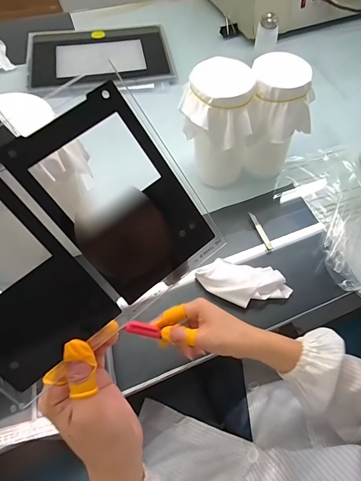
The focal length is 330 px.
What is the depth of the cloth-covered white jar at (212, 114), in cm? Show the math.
Edges: (220, 56), (210, 187)
Physical size across the line of sight ≈ 22.5 cm
Apparent size = √((220 - 210)² + (187 - 56)²) = 131 px
Depth = focal length × physical size / apparent size = 330 × 22.5 / 131 = 56.7 cm
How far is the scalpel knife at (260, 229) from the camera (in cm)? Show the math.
Edges: (250, 212), (271, 251)
Physical size across the line of sight ≈ 8.0 cm
Apparent size = √((271 - 250)² + (251 - 212)²) = 44 px
Depth = focal length × physical size / apparent size = 330 × 8.0 / 44 = 60.0 cm
